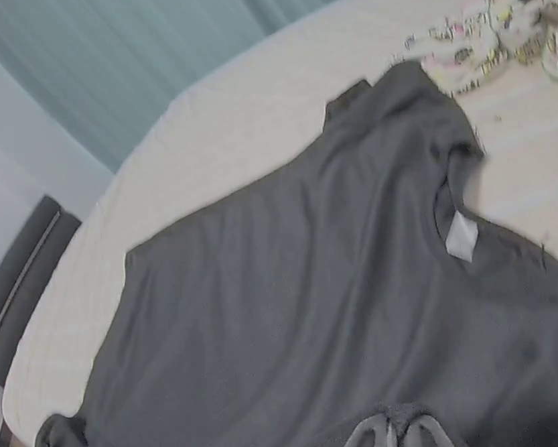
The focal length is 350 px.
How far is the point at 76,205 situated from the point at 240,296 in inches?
100.12

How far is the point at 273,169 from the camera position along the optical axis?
1.648 feet

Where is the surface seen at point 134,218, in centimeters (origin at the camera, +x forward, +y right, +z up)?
(82.8, -34.1, 1.4)

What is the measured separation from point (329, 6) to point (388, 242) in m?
1.18

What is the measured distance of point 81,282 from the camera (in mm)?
828

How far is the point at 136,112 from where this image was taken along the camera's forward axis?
88.22 inches

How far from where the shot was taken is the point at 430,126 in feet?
1.11

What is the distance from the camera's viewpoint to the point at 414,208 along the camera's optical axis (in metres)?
0.28

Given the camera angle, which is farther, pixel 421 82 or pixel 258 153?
pixel 258 153

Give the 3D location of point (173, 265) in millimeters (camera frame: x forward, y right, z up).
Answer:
(522, -156, -59)

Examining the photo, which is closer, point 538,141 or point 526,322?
point 526,322

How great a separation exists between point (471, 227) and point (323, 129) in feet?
0.91

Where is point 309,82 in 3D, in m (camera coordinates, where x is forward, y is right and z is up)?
(0.673, 0.050, 0.281)

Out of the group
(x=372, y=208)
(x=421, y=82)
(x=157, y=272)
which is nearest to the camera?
(x=372, y=208)

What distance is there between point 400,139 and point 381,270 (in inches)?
6.35

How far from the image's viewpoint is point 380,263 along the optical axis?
0.888 ft

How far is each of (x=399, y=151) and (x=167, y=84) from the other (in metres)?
2.00

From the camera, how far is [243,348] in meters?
0.32

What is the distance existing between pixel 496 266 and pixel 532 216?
2.19 inches

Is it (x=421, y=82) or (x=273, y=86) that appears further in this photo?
(x=273, y=86)

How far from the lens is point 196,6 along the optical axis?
1624 millimetres

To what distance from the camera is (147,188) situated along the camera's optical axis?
911mm

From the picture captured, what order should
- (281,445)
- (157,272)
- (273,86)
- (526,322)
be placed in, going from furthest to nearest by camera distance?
(273,86)
(157,272)
(281,445)
(526,322)
